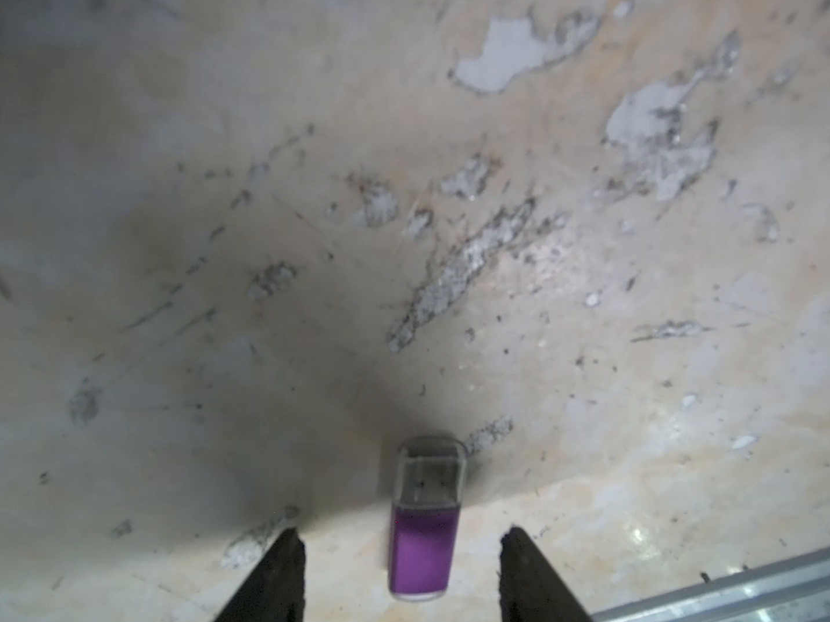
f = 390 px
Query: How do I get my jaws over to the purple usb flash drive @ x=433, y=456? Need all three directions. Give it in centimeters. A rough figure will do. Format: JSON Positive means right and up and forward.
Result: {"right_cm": 0, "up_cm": 2, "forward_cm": 1}
